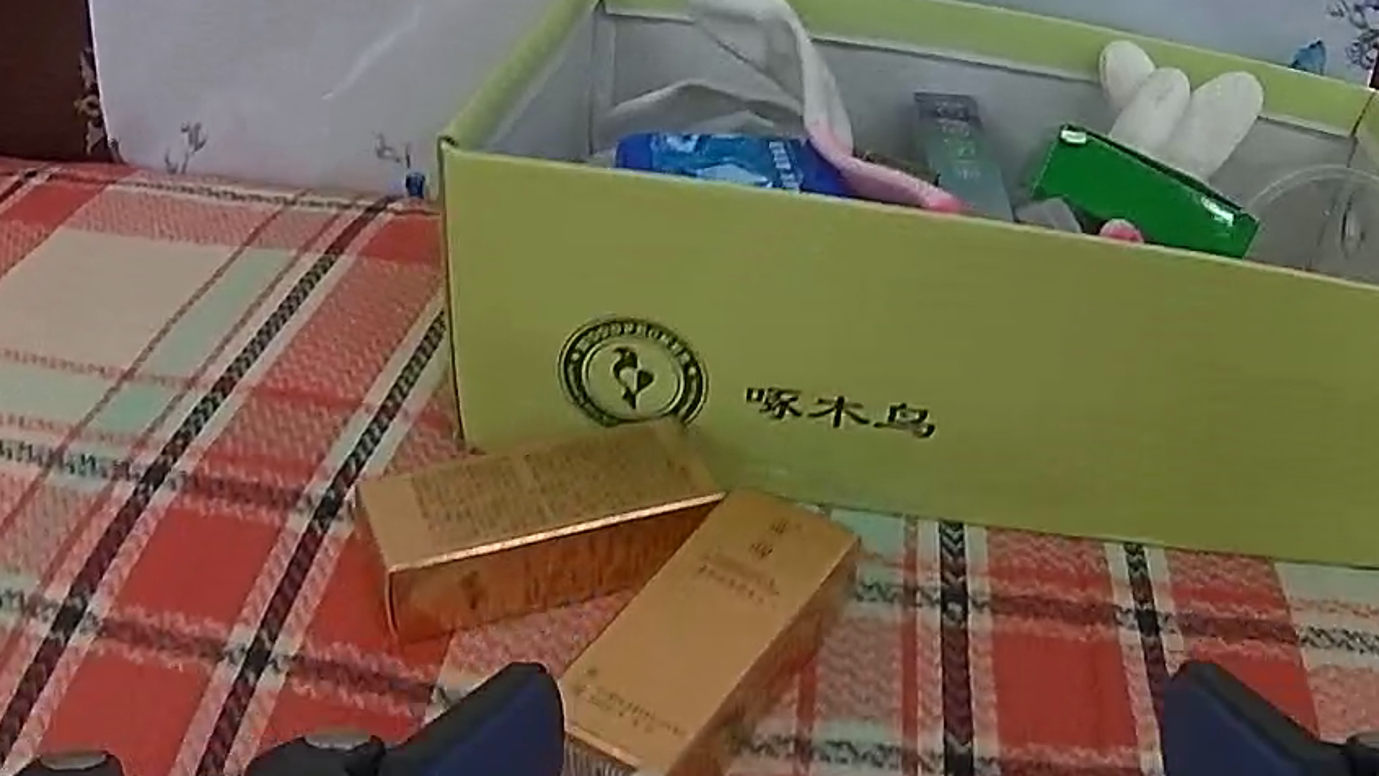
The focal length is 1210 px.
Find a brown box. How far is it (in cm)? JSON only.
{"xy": [572, 520], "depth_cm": 26.2}
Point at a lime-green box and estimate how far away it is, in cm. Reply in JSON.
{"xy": [837, 351], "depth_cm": 28.6}
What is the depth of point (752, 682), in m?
0.240
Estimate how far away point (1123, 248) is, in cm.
26.7
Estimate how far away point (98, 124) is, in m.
0.417
